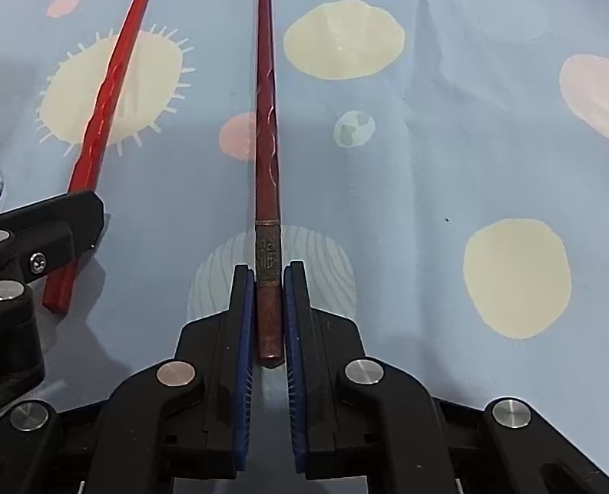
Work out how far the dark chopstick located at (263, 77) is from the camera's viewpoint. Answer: Estimated at 162 mm.
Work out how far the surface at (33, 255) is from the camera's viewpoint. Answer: Estimated at 103 mm.
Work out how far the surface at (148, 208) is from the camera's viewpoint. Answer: Estimated at 144 mm.
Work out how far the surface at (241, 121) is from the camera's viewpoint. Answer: Estimated at 157 mm.
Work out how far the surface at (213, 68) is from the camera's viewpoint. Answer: Estimated at 168 mm.
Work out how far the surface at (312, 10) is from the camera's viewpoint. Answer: Estimated at 178 mm.
